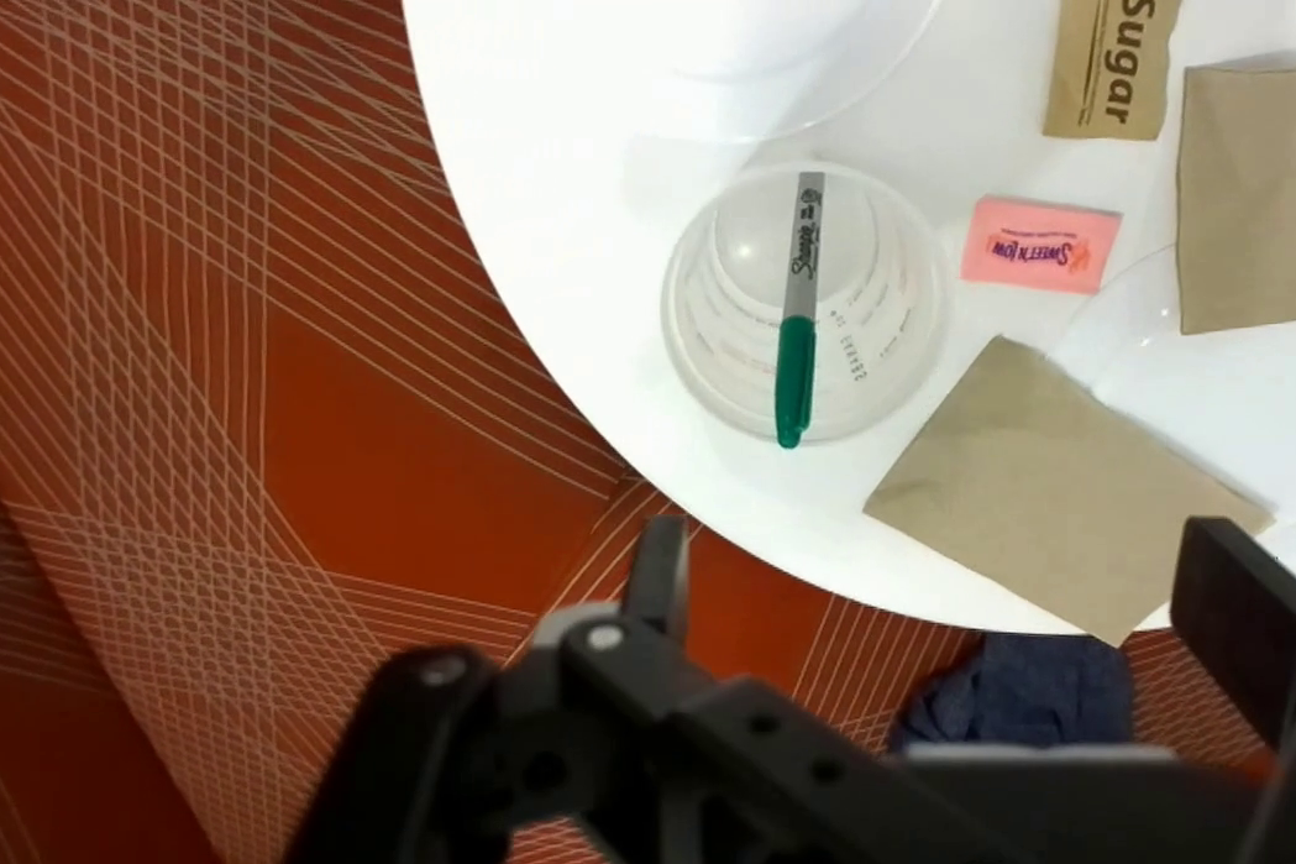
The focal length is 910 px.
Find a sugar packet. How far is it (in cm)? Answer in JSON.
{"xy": [1110, 68], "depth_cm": 35.7}
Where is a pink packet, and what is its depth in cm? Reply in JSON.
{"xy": [1039, 245], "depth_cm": 38.8}
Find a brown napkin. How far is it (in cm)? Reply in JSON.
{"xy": [1061, 481], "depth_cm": 43.4}
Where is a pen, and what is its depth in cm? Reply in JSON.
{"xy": [797, 370], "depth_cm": 29.9}
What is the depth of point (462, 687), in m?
0.10
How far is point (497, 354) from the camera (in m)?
0.68
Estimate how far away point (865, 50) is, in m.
0.35
